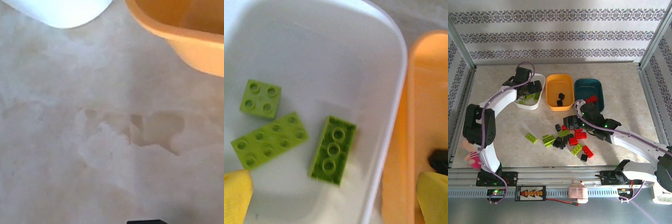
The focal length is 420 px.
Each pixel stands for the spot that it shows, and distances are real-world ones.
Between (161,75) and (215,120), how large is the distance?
53 millimetres

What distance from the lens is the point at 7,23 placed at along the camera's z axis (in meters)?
0.38

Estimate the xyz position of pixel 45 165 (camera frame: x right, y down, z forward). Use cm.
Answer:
(-4.6, 3.8, 29.8)

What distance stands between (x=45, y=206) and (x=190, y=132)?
0.359 feet

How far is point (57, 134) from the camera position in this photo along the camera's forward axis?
30.5 centimetres

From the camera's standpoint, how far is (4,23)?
1.260 ft

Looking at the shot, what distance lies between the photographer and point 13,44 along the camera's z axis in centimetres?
36.8

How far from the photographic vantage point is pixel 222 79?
0.26 meters

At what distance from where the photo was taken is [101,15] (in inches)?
13.14

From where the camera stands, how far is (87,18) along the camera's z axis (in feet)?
1.07

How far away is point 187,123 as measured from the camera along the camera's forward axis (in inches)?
10.26

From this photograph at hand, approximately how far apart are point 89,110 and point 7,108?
0.07 metres

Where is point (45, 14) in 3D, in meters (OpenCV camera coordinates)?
(-0.047, -0.070, 0.321)

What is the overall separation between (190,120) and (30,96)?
0.438ft

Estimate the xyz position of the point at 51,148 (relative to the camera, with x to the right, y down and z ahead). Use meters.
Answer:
(-0.042, 0.027, 0.302)

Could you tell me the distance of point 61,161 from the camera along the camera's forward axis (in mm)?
293

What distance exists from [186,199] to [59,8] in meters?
0.16

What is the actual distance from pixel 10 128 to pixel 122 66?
99mm

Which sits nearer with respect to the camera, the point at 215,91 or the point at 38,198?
the point at 215,91
